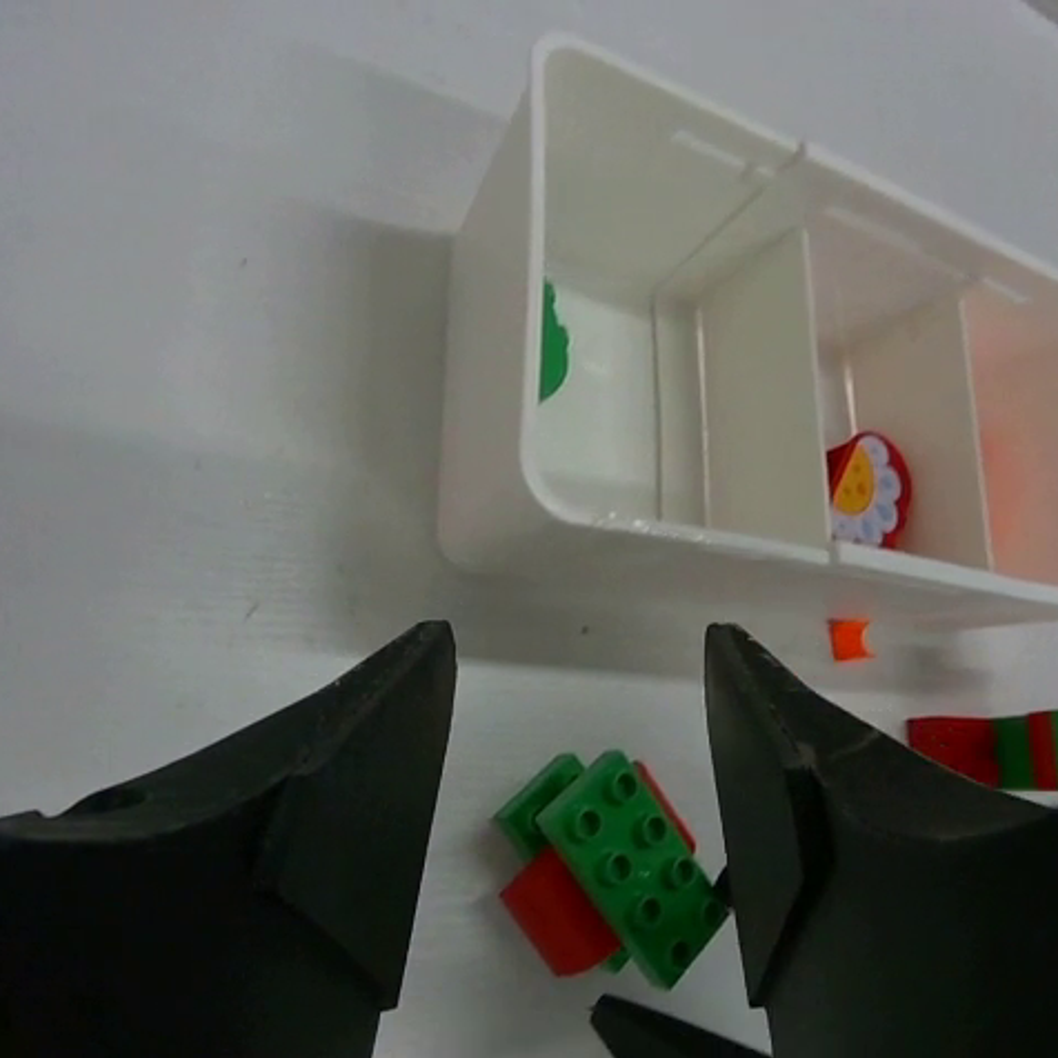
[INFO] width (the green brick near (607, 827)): 3.3 cm.
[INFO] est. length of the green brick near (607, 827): 6.3 cm.
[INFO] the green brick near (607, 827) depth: 24.8 cm.
